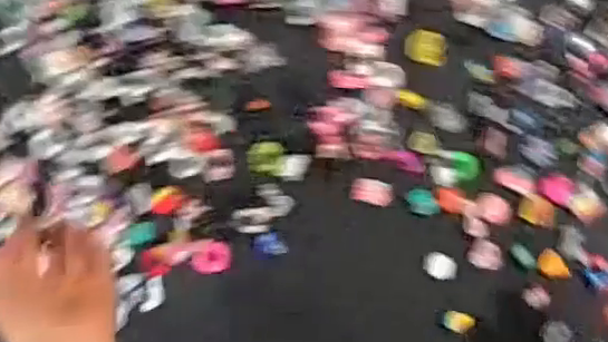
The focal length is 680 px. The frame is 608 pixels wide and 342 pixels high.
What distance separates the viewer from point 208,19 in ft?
2.253

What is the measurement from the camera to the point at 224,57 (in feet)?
2.243

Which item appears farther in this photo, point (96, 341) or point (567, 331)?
point (567, 331)

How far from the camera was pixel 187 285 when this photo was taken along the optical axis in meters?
0.680

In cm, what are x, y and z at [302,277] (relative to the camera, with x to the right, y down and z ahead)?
(0.0, 10.5, 66.9)

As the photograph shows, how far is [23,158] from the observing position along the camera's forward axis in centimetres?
70.2

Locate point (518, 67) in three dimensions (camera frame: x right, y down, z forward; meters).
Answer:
(0.206, -0.100, 0.644)

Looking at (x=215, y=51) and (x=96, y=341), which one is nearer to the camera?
(x=96, y=341)

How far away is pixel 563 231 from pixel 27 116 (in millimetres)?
515

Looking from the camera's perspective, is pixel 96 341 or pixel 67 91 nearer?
pixel 96 341

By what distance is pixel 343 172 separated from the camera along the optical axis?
0.663 meters

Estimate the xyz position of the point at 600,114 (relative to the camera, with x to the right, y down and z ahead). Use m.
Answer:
(0.286, -0.057, 0.628)

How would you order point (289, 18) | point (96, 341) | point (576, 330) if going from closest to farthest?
point (96, 341) < point (576, 330) < point (289, 18)

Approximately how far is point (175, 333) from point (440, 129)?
322 mm

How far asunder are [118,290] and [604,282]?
467 millimetres

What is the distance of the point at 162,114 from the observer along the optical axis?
68.8 cm

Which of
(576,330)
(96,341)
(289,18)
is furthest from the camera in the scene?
(289,18)

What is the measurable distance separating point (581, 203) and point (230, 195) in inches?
13.40

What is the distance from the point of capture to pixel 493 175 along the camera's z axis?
0.638 meters

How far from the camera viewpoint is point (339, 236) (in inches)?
26.16

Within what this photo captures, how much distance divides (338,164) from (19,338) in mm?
306

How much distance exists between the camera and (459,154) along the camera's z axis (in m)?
0.646

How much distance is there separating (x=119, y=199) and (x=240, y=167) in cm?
11.7
